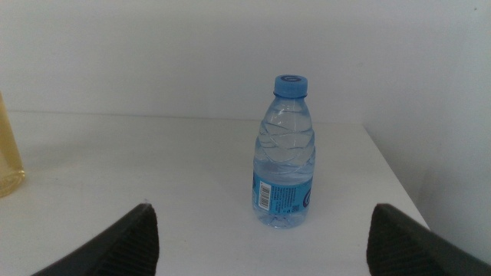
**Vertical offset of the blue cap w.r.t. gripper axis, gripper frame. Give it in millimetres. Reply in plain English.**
It's 9 millimeters up.

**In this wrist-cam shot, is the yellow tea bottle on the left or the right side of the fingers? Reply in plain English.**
Left, no doubt.

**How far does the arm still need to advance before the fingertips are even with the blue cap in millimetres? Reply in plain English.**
It's 224 millimeters.

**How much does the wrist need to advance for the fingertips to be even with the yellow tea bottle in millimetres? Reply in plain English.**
Roughly 284 millimeters.

